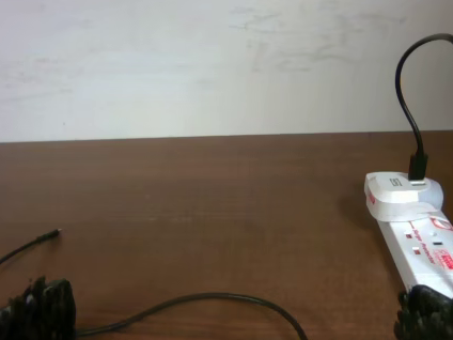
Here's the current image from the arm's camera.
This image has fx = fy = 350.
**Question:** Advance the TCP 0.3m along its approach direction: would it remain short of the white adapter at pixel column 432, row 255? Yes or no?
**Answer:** No

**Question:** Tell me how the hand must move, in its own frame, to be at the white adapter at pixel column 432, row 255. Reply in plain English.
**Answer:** Measured from the fingertips in the tool frame, the white adapter at pixel column 432, row 255 lies 0.169m to the right, 0.125m down and 0.180m forward.

